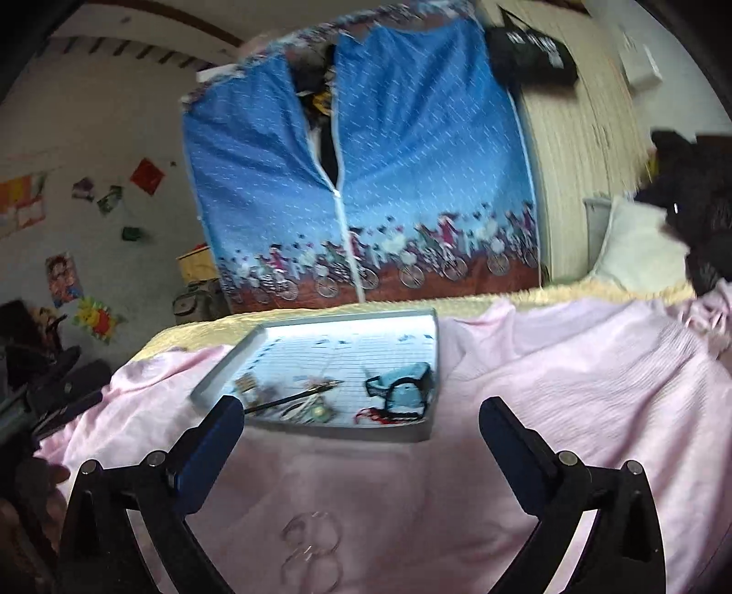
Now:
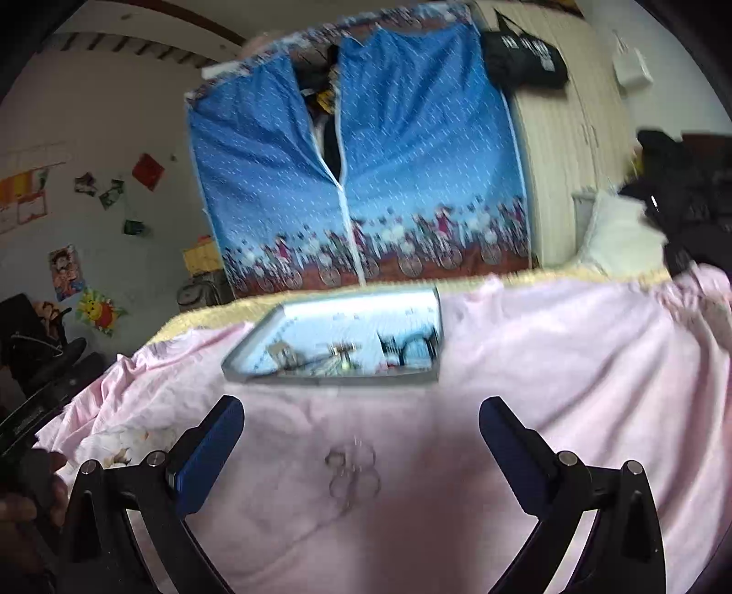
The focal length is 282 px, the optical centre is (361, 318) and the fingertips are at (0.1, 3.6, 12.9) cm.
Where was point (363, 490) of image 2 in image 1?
[322, 580]
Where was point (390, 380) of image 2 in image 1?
[371, 434]
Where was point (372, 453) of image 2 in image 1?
[338, 530]
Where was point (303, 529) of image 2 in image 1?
out of view
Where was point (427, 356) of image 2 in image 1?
[418, 403]
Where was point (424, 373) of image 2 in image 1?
[413, 425]
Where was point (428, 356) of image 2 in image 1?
[419, 403]
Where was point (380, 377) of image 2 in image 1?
[359, 429]
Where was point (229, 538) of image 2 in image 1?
out of view
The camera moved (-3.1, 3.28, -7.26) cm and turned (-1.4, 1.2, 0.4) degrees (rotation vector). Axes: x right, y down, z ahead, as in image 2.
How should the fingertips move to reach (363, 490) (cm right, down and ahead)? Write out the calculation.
In image 1: (322, 580)
Lens distortion: too large to triangulate
Depth ≈ 21.0 cm
Right of the camera ≈ 0.2 cm
Down from the camera ≈ 14.8 cm
From the fingertips = (right, down, depth) − fingertips = (0.2, 14.8, 21.0) − (0.1, 3.6, 12.9) = (0.1, 11.2, 8.1) cm
Between the fingers? no
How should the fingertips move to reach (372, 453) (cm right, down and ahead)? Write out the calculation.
In image 1: (338, 530)
Lens distortion: too large to triangulate
Depth ≈ 25.3 cm
Right of the camera ≈ 1.1 cm
Down from the camera ≈ 13.1 cm
From the fingertips = (right, down, depth) − fingertips = (1.1, 13.1, 25.3) − (0.1, 3.6, 12.9) = (1.0, 9.5, 12.4) cm
Between the fingers? no
